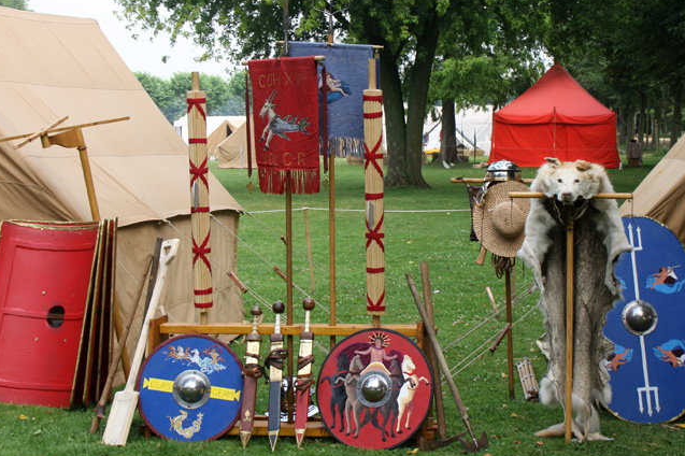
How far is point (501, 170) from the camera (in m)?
6.035
